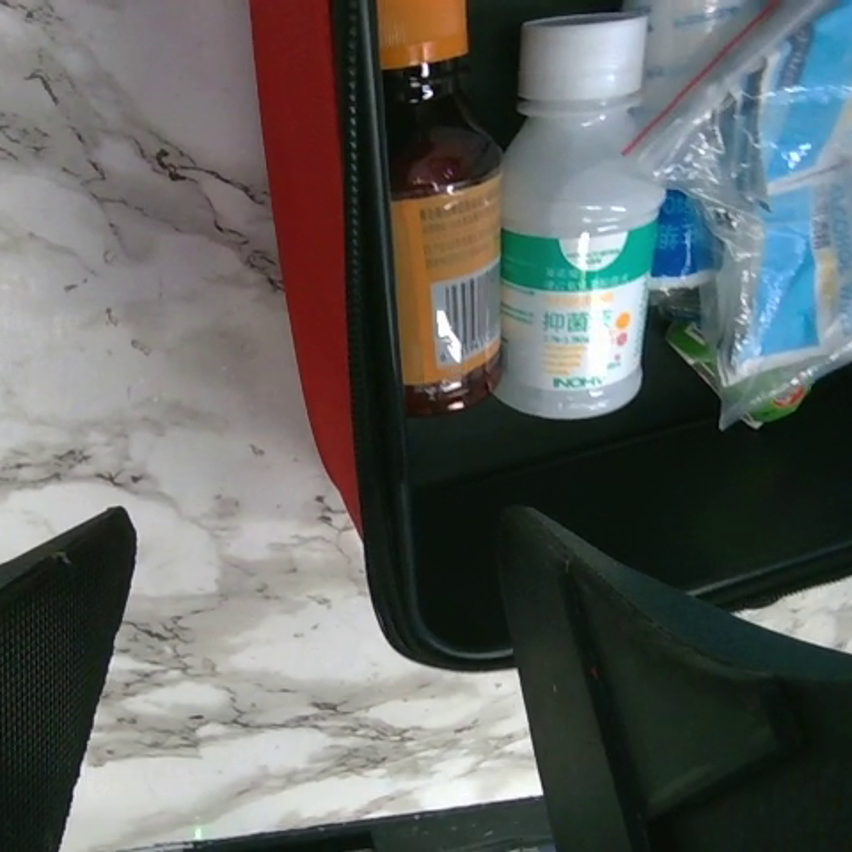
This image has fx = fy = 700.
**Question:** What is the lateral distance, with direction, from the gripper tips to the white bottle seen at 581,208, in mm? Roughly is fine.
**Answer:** 64 mm to the right.

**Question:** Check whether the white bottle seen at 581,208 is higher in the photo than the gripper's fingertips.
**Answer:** Yes.

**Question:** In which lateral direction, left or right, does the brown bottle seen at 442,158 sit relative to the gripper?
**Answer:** Right.

